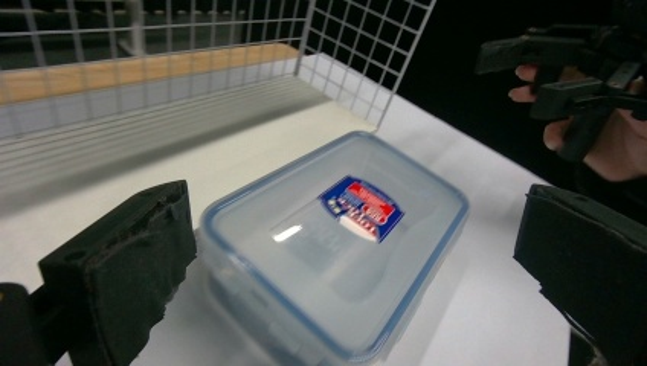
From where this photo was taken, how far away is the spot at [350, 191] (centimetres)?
23.7 cm

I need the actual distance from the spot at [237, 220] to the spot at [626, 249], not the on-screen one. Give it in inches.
6.7 in

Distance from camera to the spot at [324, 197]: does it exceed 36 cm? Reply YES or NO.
NO

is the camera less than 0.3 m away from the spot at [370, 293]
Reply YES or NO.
YES

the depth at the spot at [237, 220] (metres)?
0.194 m

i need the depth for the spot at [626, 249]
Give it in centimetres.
6.2 cm

